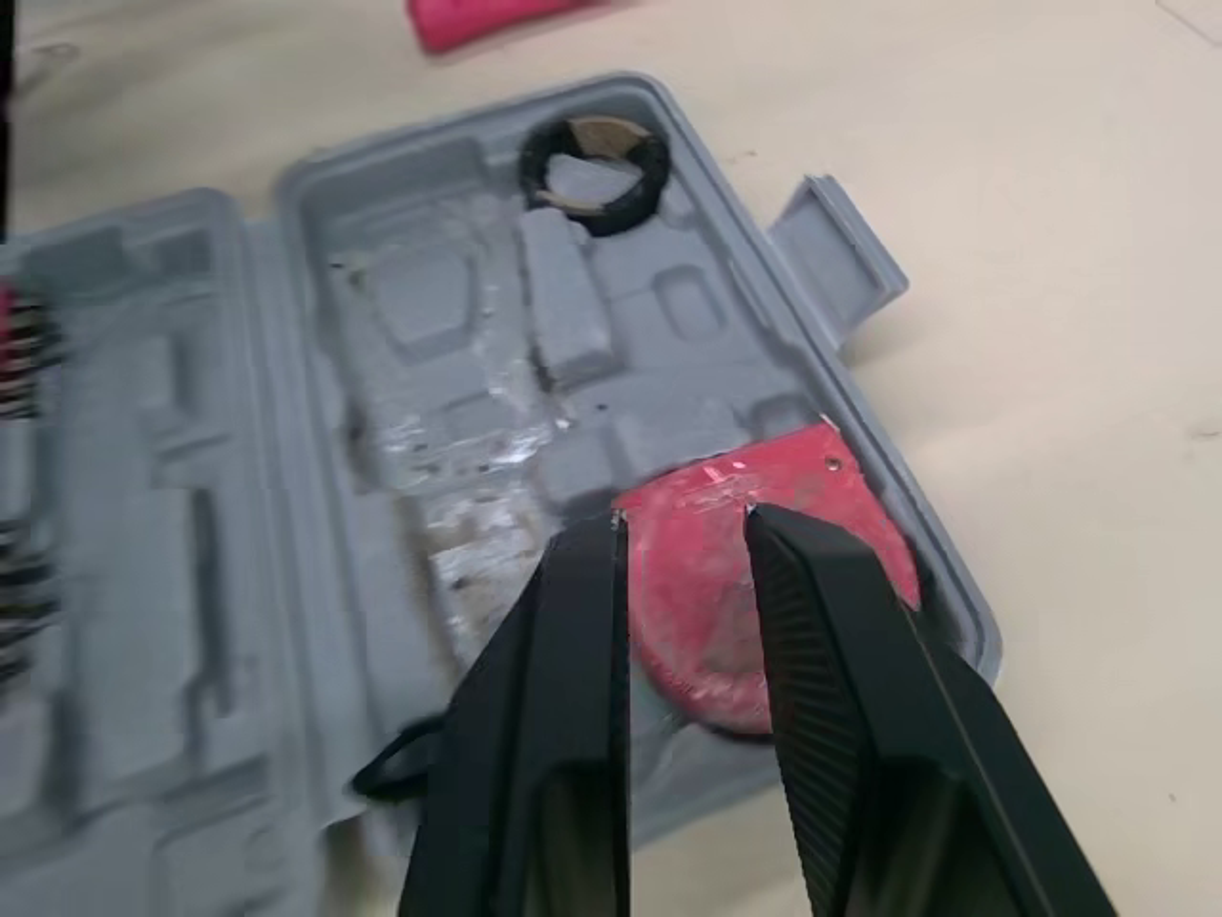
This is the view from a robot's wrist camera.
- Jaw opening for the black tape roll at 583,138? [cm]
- 4.5cm.
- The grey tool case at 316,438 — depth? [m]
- 0.183m.
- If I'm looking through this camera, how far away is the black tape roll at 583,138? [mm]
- 233mm.
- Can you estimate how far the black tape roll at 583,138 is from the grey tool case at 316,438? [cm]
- 12.5cm.
